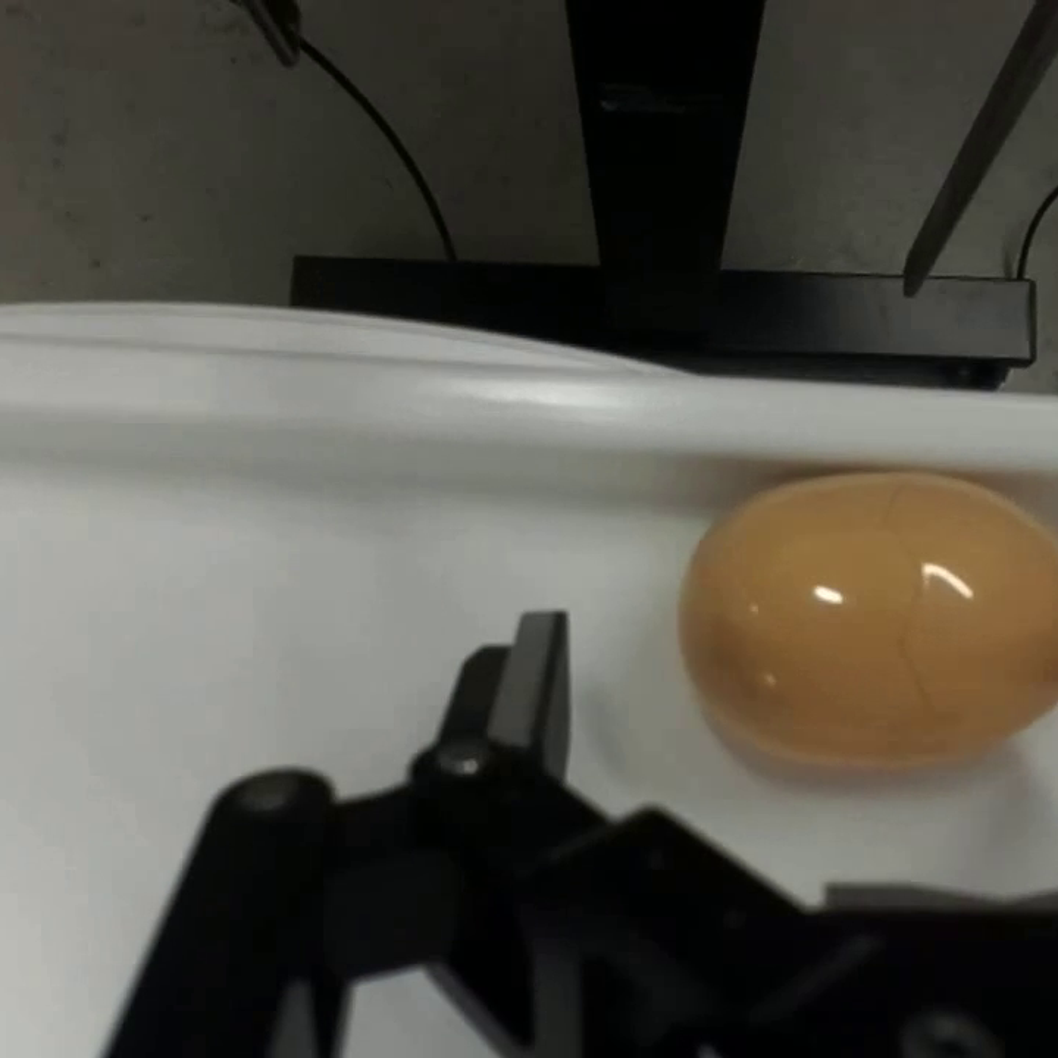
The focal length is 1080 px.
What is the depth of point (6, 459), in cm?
20.6
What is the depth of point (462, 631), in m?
0.205
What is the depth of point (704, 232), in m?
0.748
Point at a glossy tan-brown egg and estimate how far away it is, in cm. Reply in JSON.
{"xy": [885, 619], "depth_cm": 16.8}
